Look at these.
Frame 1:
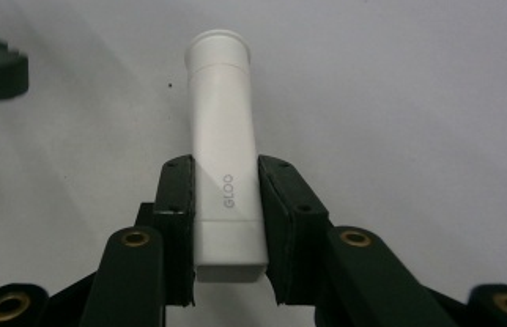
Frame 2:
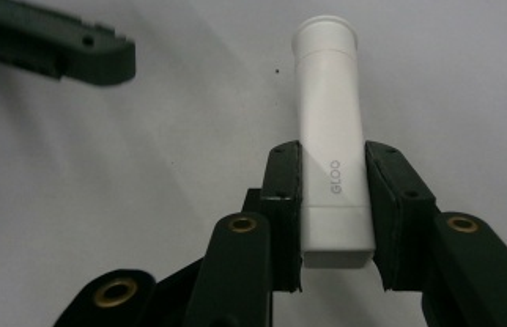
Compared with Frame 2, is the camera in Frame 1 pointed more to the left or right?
Right
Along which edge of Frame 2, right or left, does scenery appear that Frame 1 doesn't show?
Left
